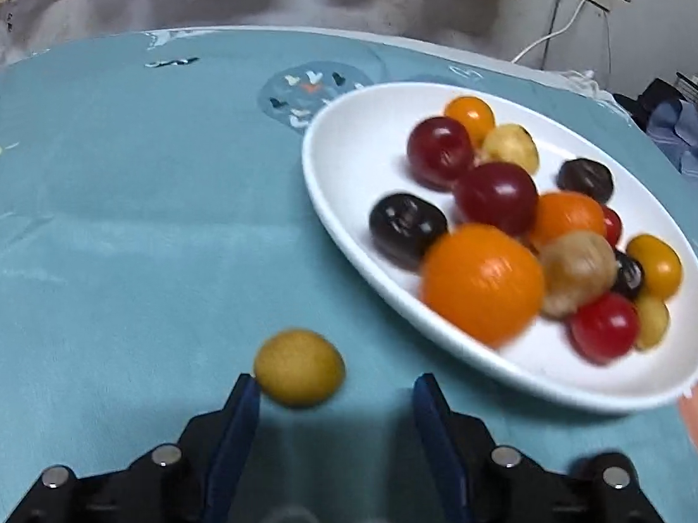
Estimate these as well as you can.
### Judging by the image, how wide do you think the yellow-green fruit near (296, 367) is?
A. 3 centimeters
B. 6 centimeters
A

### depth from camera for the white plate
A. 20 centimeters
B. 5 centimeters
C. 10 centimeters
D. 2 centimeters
A

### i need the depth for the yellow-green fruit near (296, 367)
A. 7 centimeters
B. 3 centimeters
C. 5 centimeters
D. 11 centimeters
D

